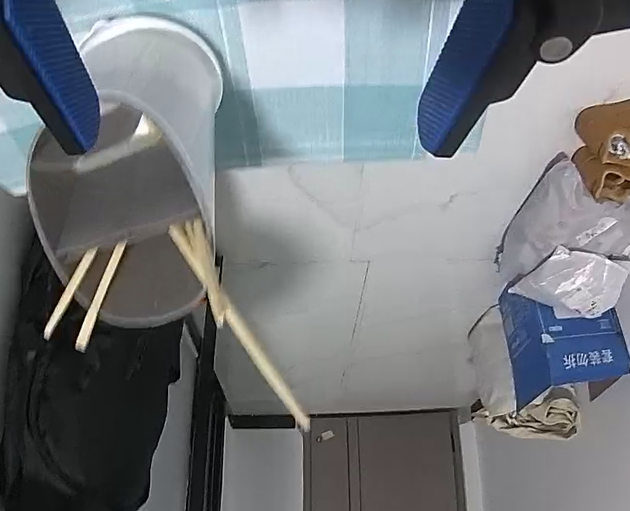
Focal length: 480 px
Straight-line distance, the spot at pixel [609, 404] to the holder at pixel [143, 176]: 145.1 centimetres.
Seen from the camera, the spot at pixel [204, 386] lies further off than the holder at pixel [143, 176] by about 76.6 centimetres.
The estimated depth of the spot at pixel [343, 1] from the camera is 28.7 centimetres.
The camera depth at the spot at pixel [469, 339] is 165.4 centimetres.
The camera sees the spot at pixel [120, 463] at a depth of 46.2 centimetres.
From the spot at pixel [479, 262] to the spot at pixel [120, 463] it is 110.5 centimetres.
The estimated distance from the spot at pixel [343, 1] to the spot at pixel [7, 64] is 26.7 centimetres.
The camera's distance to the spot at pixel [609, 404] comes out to 119.5 centimetres.
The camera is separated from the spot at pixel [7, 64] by 7.0 centimetres.
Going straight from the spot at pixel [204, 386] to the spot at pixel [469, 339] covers 102.5 centimetres.
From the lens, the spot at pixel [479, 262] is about 130.6 centimetres away.
